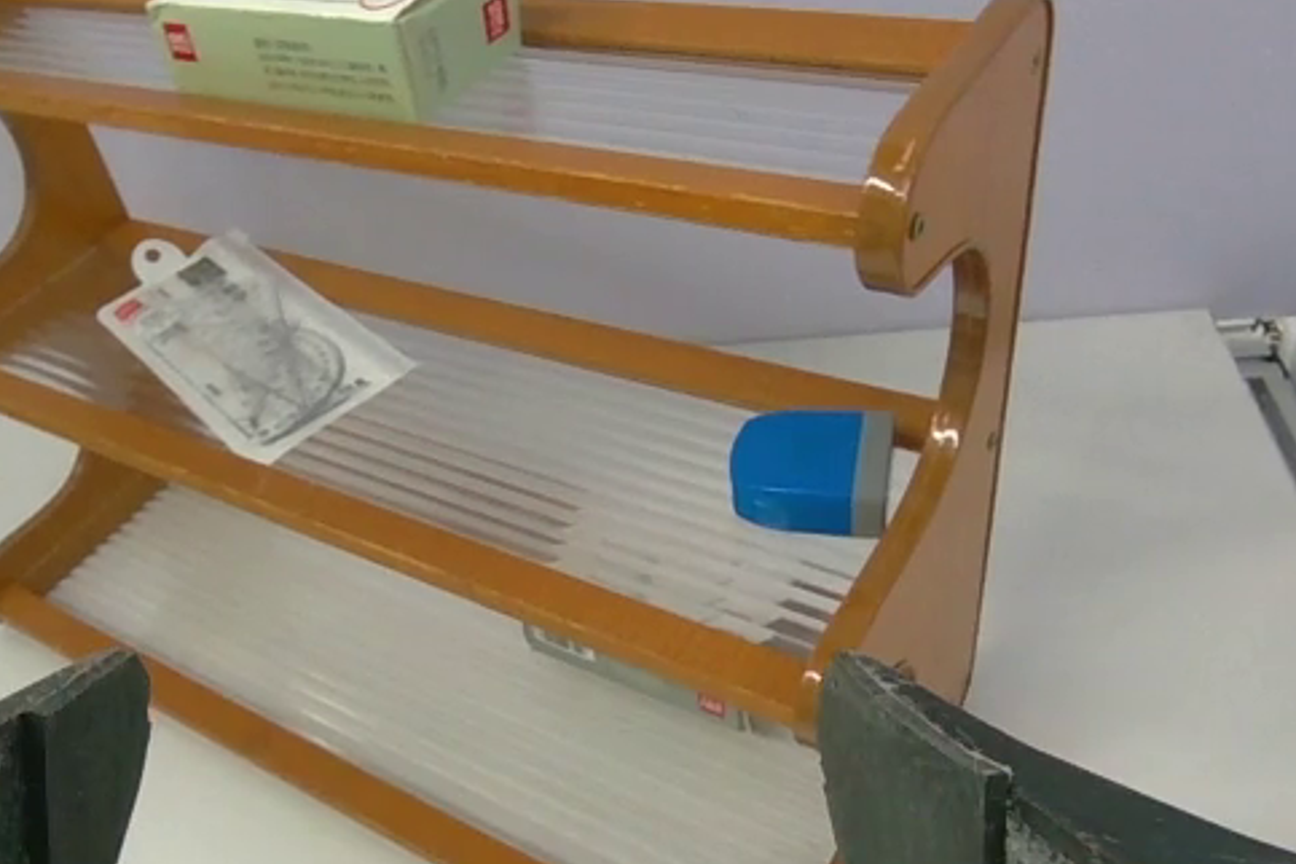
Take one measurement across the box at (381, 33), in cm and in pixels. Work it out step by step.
Physical size ≈ 12.3 cm
Edge pixels: (150, 19), (520, 42)
Apparent size = √((520 − 150)² + (42 − 19)²) = 371 px
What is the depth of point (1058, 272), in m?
0.63
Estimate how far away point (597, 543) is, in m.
0.42
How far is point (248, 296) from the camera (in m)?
0.55
